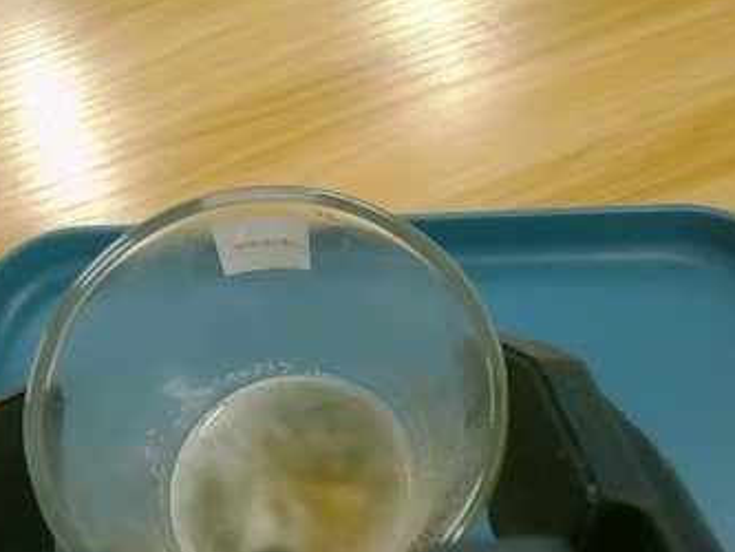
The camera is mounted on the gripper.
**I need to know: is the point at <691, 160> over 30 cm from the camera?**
No.

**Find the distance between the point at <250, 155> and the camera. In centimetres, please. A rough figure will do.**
Depth: 23 cm.

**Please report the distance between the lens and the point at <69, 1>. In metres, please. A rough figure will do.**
Depth: 0.27 m.

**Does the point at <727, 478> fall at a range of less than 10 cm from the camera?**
No.

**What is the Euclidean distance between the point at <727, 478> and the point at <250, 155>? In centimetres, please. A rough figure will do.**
It's about 17 cm.

